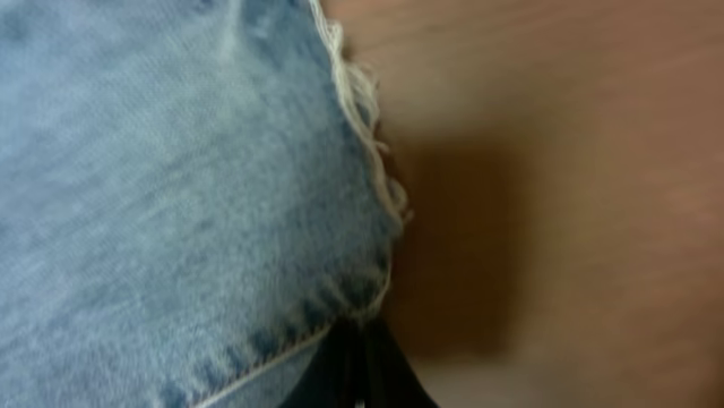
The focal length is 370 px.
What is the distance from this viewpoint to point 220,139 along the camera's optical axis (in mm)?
101

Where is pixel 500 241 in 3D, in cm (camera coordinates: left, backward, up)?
(-3.5, -9.1, -1.0)

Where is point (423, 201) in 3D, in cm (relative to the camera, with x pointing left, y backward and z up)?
(-1.6, -9.3, 0.0)

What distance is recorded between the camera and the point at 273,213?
99 millimetres

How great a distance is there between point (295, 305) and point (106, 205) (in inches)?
2.47

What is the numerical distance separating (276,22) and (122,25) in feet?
0.144

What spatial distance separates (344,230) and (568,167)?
5.7 centimetres

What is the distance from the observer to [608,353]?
8.9cm

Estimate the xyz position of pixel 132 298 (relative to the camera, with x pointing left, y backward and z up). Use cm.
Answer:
(6.6, -10.7, -2.8)

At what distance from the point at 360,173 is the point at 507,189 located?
0.121ft

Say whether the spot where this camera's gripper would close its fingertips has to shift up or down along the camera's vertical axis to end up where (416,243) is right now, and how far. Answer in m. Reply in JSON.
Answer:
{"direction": "up", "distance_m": 0.024}

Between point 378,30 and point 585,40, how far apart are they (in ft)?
0.160

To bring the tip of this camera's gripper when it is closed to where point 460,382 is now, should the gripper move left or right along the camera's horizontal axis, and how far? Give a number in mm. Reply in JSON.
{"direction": "right", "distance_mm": 27}

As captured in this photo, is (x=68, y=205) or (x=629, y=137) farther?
(x=68, y=205)

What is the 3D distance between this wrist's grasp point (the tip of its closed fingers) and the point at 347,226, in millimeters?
29

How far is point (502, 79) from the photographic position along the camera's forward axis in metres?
0.088

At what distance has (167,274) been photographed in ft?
0.344

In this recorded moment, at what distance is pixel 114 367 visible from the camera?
0.110 metres

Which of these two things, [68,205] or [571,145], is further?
[68,205]

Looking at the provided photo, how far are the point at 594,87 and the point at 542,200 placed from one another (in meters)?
0.029

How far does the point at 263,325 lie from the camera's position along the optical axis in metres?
0.101

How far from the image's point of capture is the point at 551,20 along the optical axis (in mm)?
86

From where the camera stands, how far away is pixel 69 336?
0.363 ft

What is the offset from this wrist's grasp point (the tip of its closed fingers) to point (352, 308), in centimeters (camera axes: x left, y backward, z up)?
(0.1, -0.4, 0.6)
